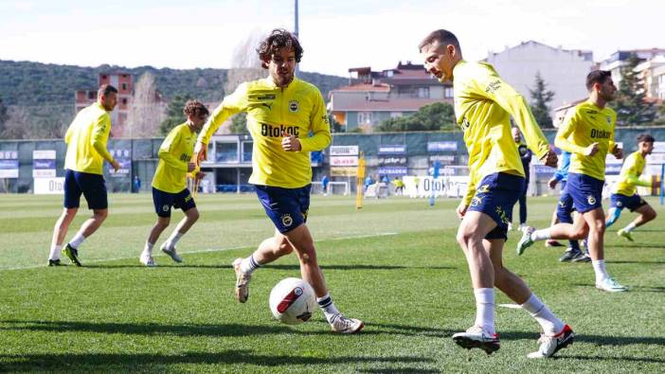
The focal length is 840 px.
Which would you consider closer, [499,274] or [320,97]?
[499,274]

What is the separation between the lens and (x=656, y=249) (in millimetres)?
12789

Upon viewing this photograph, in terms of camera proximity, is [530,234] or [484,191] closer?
[484,191]

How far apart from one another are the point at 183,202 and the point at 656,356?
23.3ft

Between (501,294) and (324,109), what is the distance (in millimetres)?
2806

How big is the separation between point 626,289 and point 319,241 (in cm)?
660

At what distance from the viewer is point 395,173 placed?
48844 millimetres

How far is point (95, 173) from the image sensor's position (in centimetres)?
1056

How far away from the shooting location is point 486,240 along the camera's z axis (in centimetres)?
526

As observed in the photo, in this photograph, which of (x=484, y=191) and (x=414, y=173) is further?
(x=414, y=173)

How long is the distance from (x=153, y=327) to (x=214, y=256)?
5.53 m

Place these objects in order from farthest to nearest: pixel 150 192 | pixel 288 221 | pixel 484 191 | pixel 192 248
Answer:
pixel 150 192 > pixel 192 248 > pixel 288 221 > pixel 484 191

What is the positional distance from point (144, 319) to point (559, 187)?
131 feet

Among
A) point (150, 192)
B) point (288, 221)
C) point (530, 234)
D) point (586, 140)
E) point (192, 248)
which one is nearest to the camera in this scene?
point (288, 221)

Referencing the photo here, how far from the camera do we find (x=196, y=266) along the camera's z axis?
33.9ft

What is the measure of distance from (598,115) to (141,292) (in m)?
4.96

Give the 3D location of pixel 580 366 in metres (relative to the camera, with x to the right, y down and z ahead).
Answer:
(1.45, 1.05, 4.91)

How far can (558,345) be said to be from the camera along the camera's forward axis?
16.9 ft

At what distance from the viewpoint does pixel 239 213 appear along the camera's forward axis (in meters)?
25.1

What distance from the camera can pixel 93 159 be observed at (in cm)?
1057

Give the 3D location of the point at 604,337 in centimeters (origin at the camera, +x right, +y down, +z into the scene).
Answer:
(186, 103, 575)

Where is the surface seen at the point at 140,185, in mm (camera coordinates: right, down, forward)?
(-12479, -123, 54625)

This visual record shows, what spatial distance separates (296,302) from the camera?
5848 millimetres
